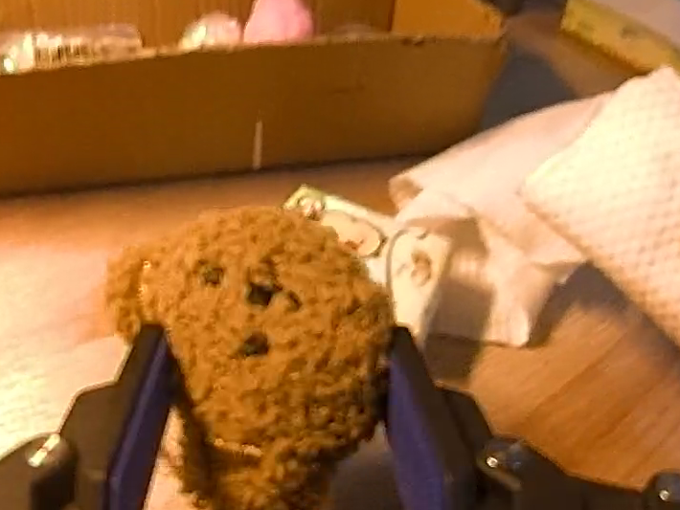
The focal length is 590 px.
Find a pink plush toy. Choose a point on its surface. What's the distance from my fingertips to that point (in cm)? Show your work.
Where the fingertips would meet: at (269, 348), depth ≈ 13.1 cm
Pink plush toy: at (283, 16), depth ≈ 26.1 cm
Forward = object depth − fingertip depth = 26.1 − 13.1 = 13.0 cm
Right of the fingertips ≈ 0.6 cm
Down from the fingertips ≈ -11.7 cm
Total distance = √(forward² + right² + down²) = √(13.0² + 0.6² + (-11.7)²) = 17.5 cm
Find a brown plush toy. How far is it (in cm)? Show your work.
Location: (277, 327)
Edge pixels: (184, 397), (389, 310)
Span in the image = √((389 − 184)² + (397 − 310)²) = 223 px
Real span ≈ 4.5 cm
Distance = focal length × real span ÷ span in the image = 590 × 4.5 ÷ 223 = 11.9 cm
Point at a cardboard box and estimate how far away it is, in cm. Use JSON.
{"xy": [405, 89], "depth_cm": 24.6}
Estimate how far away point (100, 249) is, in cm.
22.8
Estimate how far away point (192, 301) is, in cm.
11.8
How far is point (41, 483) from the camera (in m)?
0.069
